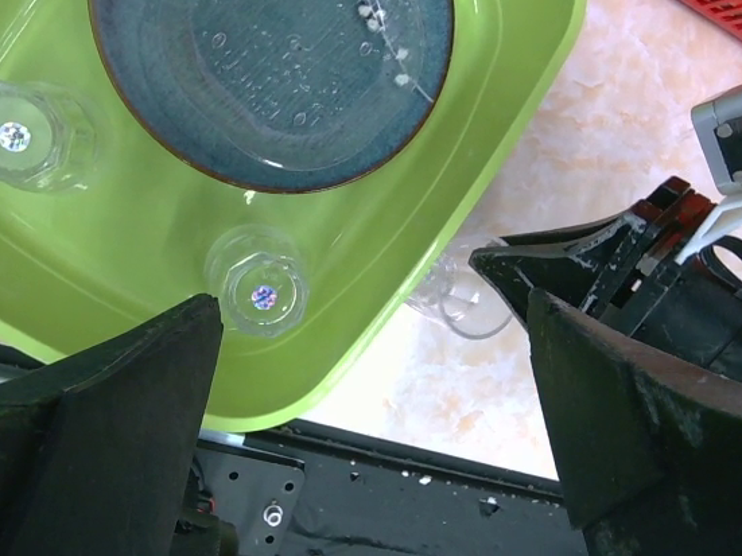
Is the plate near <275, 45> on the gripper's line, within 4.2 centimetres? True or false? false
The gripper tips — how far from the lime-green tray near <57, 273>? A rough figure will do. Write numbers in words. twenty-four centimetres
How much does the wrist need to advance for the fingertips to be even with the plate near <275, 45>? A rough figure will do. Write numbers in words. twenty-one centimetres
